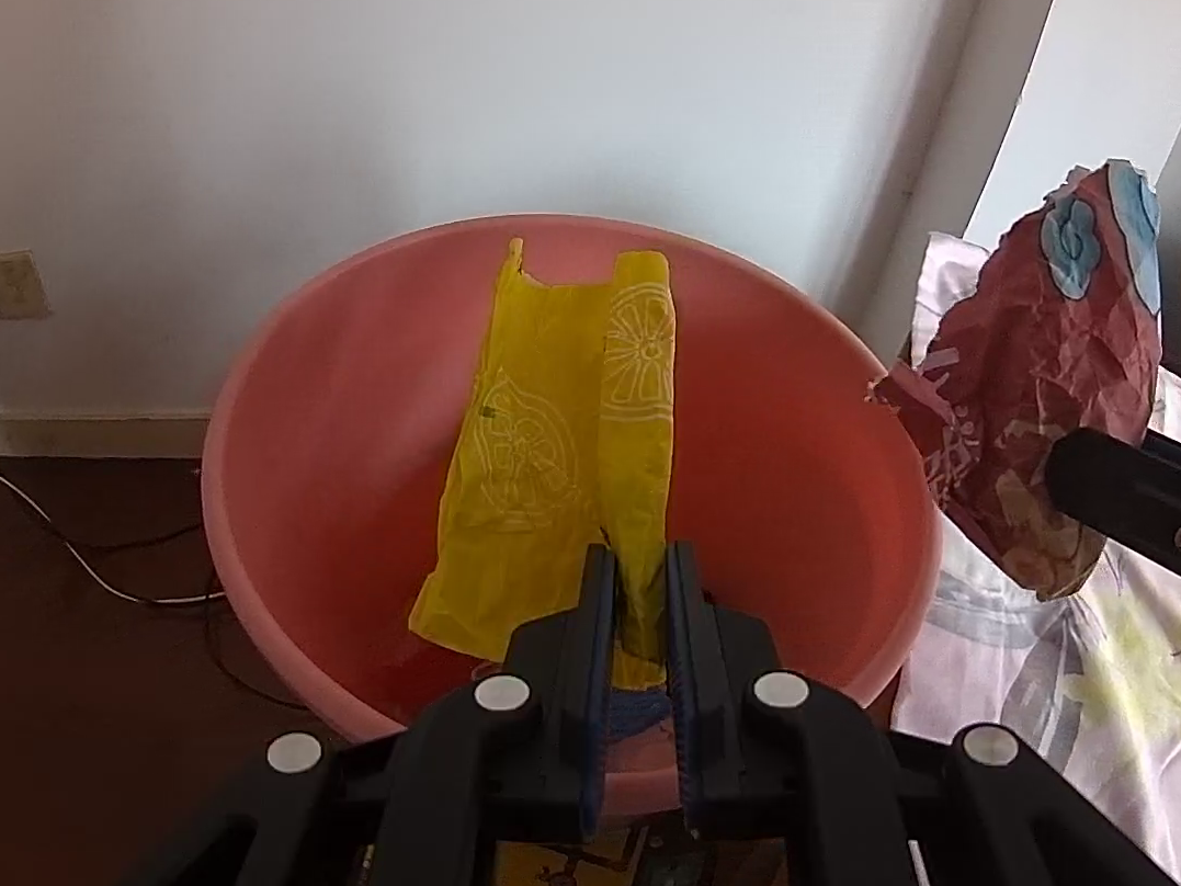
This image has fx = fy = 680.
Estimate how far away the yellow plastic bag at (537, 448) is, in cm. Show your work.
Real size ~ 4.3 cm
Edges: (460, 432), (669, 476)
Size in pixels = sqrt((669 - 460)**2 + (476 - 432)**2) = 214 px
Depth = focal length * real size / size in pixels = 680 * 4.3 / 214 = 13.7 cm
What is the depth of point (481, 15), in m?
0.495
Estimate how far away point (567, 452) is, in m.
0.136
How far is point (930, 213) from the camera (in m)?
0.660
